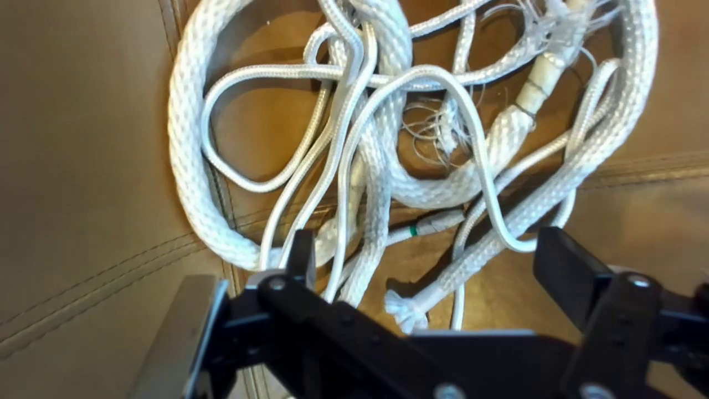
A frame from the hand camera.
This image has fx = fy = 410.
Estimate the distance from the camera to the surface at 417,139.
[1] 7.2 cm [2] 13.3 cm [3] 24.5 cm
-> 3
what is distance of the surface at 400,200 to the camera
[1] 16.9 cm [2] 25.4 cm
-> 2
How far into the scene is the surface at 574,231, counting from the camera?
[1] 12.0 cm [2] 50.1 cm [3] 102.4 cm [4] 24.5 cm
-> 4
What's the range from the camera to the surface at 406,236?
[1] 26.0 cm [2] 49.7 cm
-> 1
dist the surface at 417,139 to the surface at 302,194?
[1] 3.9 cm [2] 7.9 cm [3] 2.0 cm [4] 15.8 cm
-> 2
